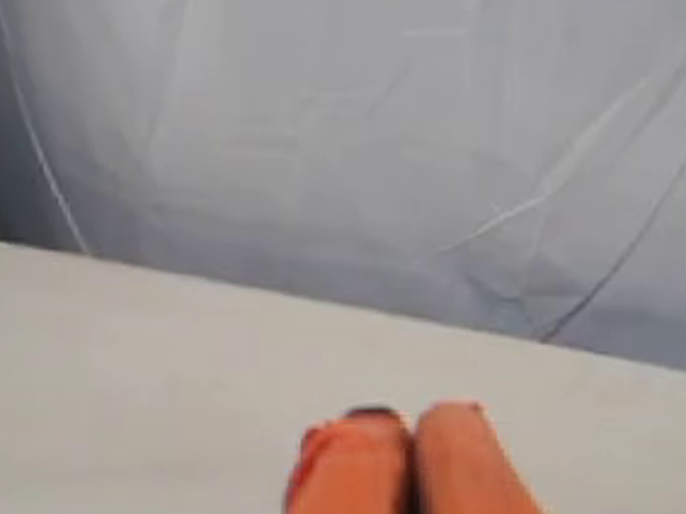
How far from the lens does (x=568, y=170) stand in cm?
73.8

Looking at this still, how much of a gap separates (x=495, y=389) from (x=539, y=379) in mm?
37

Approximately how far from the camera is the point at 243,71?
720 millimetres

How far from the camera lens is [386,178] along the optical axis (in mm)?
744

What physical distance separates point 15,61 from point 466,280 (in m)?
0.315

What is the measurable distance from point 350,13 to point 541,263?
0.667 ft

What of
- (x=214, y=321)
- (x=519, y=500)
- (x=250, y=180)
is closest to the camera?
(x=519, y=500)

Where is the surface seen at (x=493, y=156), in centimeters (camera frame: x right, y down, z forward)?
(9.4, -6.3, 73.6)

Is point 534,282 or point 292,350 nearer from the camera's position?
point 292,350

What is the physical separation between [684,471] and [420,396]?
14.1cm

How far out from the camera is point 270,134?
28.94 inches

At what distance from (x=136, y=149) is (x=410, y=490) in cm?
66.7

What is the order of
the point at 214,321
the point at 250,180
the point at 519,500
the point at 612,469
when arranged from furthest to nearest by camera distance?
1. the point at 250,180
2. the point at 214,321
3. the point at 612,469
4. the point at 519,500

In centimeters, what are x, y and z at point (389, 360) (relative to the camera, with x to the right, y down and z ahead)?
(2.6, 5.7, 67.2)

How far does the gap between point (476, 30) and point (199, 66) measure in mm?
168

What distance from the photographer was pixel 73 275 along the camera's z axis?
69.7cm

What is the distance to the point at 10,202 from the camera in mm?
803

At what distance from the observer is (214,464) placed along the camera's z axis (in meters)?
0.543

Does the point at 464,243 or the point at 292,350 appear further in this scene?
the point at 464,243

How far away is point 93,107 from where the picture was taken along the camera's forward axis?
0.741 m

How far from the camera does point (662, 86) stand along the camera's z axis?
0.715 metres

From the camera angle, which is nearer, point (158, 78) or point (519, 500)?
point (519, 500)

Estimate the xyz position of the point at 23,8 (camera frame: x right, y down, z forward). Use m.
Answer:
(-0.194, -0.151, 0.726)
